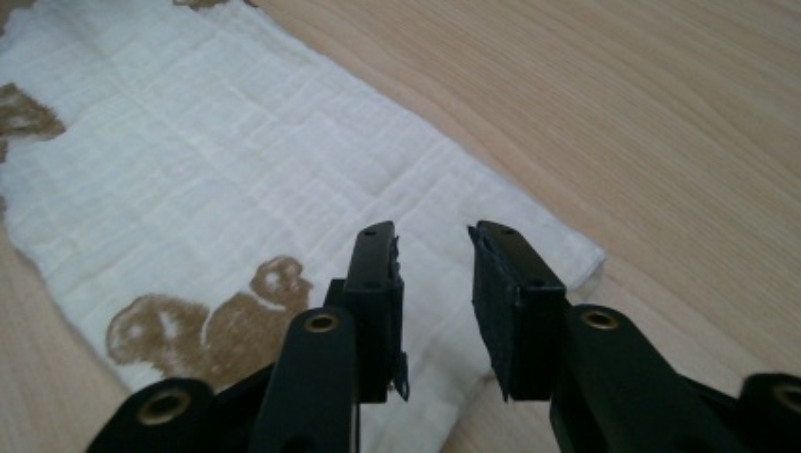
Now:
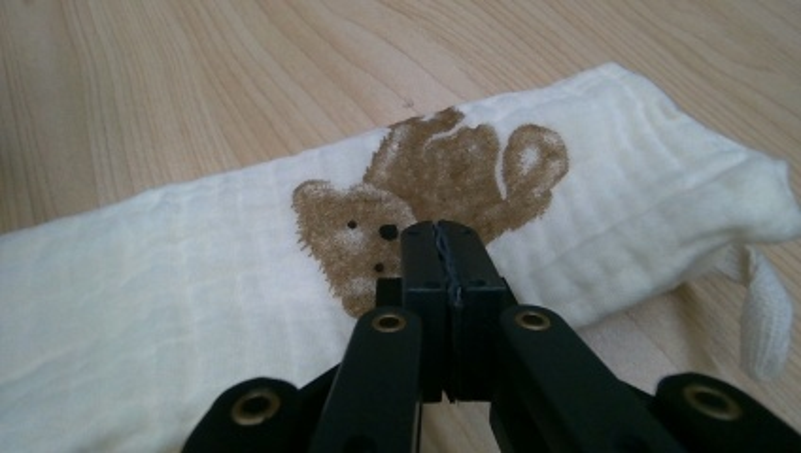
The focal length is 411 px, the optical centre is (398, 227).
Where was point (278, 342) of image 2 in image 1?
[224, 127]
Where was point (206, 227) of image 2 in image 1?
[171, 83]
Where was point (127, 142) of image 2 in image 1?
[110, 51]
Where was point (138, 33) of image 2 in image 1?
out of view
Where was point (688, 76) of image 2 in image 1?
out of view
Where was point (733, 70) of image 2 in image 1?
out of view
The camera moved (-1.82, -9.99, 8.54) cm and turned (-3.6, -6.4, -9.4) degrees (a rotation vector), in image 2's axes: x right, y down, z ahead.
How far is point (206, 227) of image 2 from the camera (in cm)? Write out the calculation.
Same point in image 1: (171, 83)
Lens distortion: small
Without the rotation = (171, 83) rotated by (3.6, 6.4, 9.4) degrees = (250, 31)
Parallax in y = 31 - 227 = -196 px
Pixels from centre = 31 - 227 = -196 px
Depth = (focal length * move down - pixels from centre * move ahead) / parallax = (411 * (-9.99) - (-196) * 8.54) / (-196) = (-4105.89 - (-1673.84)) / (-196) = -2432.05 / (-196) = 12.4 cm
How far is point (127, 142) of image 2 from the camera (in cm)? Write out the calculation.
Same point in image 1: (110, 51)
Lens distortion: small
Without the rotation = (110, 51) rotated by (3.6, 6.4, 9.4) degrees = (198, -8)
Parallax in y = -8 - 142 = -150 px
Pixels from centre = -8 - 227 = -235 px
Depth = (focal length * move down - pixels from centre * move ahead) / parallax = (411 * (-9.99) - (-235) * 8.54) / (-150) = (-4105.89 - (-2006.9)) / (-150) = -2098.99 / (-150) = 14.0 cm
